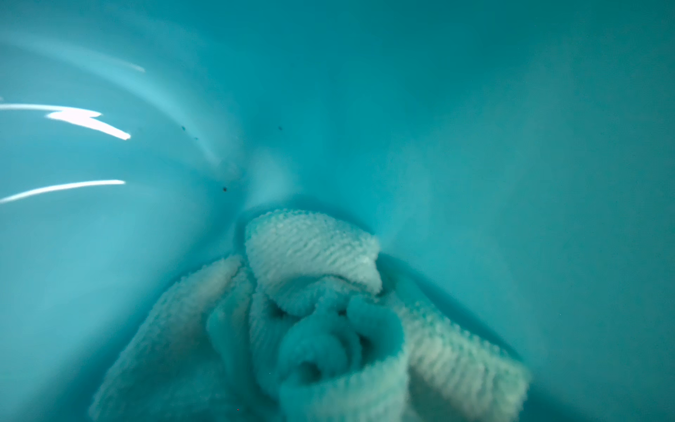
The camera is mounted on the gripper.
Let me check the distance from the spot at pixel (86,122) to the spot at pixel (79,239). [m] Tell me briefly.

Just about 0.03 m.

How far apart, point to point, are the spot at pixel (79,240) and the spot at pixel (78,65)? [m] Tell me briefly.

0.05 m or so.

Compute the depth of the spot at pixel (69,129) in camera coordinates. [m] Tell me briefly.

Roughly 0.06 m from the viewpoint.

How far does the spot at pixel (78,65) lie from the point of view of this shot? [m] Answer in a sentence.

It's about 0.06 m away.

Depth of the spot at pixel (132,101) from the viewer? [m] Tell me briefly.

Approximately 0.07 m.

